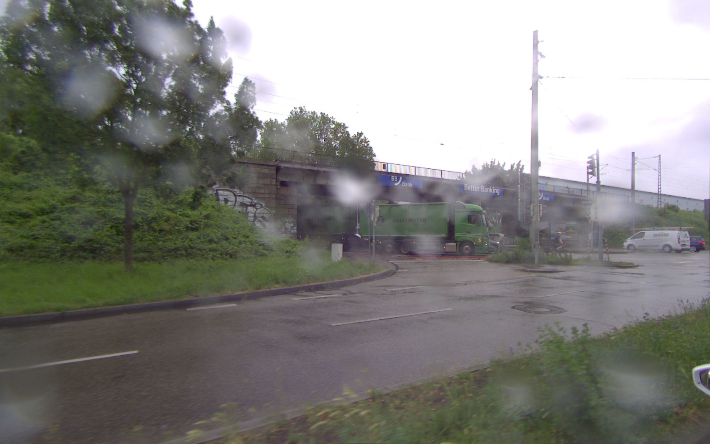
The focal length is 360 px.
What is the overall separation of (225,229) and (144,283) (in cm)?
901

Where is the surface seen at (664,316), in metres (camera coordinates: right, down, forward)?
(4.95, 1.43, 5.88)

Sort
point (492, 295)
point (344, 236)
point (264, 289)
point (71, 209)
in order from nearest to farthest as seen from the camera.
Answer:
point (492, 295) < point (264, 289) < point (71, 209) < point (344, 236)

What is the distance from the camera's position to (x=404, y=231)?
28.1 m

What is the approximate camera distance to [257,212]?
85.9ft

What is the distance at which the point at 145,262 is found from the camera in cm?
1286

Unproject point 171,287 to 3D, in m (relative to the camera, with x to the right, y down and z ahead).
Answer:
(-4.63, 1.49, 9.03)

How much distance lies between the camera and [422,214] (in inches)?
1082

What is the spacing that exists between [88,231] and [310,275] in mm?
8764

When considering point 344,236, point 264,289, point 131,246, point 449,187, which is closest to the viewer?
point 264,289

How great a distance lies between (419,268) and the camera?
667 inches

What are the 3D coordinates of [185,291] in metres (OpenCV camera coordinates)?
(-4.38, 1.62, 9.27)

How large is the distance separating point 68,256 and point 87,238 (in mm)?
1162

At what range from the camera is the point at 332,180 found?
30.5 m

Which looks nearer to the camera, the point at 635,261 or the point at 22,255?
the point at 22,255

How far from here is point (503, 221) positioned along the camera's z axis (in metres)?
53.4

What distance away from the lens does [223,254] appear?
1517cm

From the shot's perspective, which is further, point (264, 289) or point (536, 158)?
point (536, 158)

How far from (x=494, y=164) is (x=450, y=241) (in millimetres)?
49065

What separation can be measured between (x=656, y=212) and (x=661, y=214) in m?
0.71

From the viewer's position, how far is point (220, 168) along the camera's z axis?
1196 centimetres

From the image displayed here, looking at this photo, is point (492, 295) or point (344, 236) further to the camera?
point (344, 236)

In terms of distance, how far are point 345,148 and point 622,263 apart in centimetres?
5195
